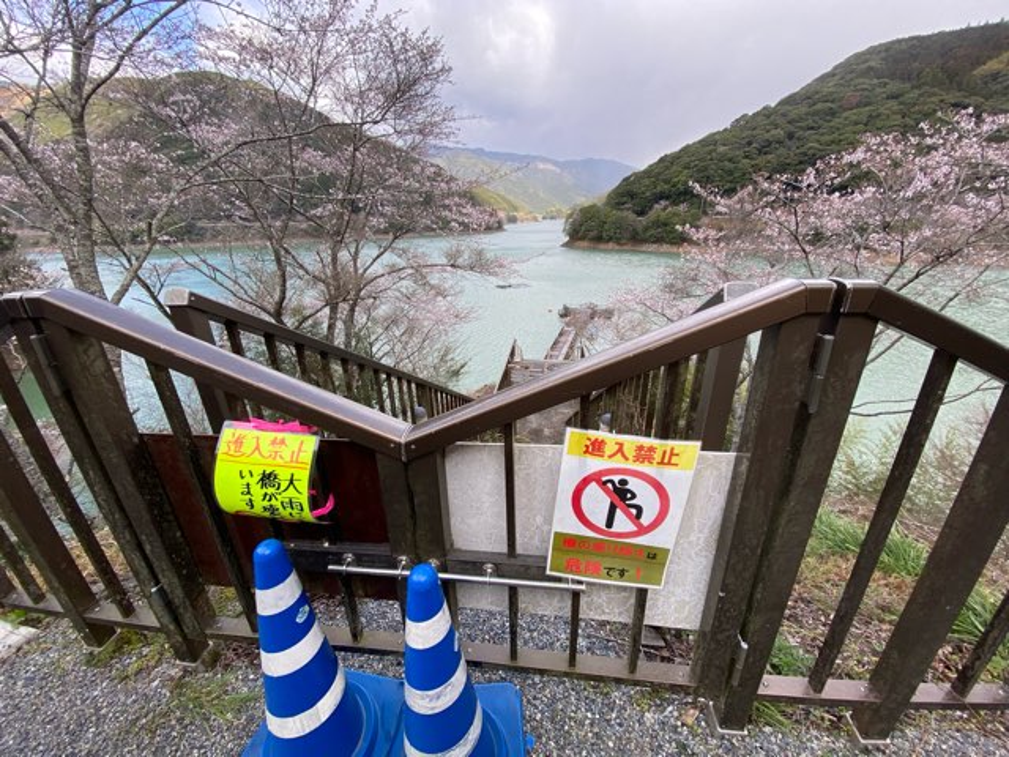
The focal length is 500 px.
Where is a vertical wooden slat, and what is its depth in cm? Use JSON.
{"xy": [798, 511], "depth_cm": 109.6}
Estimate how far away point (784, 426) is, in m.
1.028
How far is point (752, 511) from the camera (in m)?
1.100
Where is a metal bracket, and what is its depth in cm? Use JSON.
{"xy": [459, 578], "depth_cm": 124.1}
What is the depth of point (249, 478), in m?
1.144
